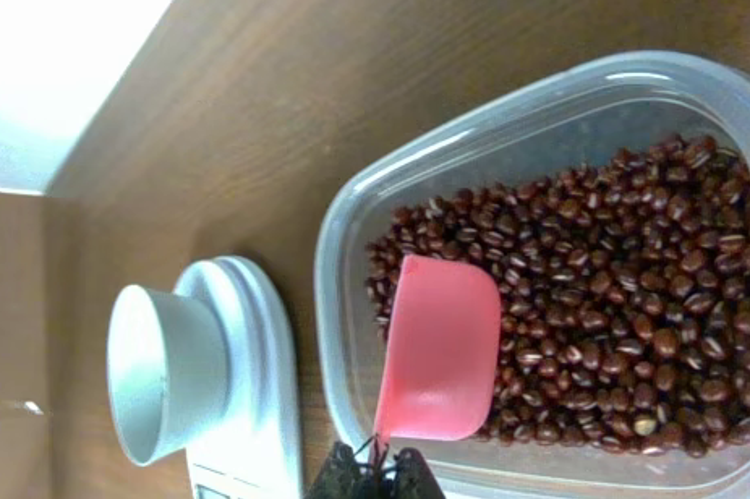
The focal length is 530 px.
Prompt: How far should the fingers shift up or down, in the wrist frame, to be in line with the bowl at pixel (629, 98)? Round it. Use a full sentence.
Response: For the arm to point straight at the bowl at pixel (629, 98), its up/down shift in the gripper's own frame is 6 cm up.

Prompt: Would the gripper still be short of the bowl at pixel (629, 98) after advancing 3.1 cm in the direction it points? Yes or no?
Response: yes

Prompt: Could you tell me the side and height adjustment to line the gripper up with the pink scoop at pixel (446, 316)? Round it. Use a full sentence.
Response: For a straight-on approach to the pink scoop at pixel (446, 316), shift the end effector 1 cm to the right and 2 cm up.

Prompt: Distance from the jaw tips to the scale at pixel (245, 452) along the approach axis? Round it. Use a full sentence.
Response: The along-axis distance from the fingertips to the scale at pixel (245, 452) works out to 21 cm.

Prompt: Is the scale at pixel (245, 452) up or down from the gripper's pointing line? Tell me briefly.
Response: The gripper should go down.

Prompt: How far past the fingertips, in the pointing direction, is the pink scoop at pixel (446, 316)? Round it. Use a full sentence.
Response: In the pointing direction, the distance still to close between the jaws and the pink scoop at pixel (446, 316) is 2 cm.

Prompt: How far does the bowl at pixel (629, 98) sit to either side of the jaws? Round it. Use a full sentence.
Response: The horizontal offset in the image from the tool tip to the bowl at pixel (629, 98) is 6 cm to the right.

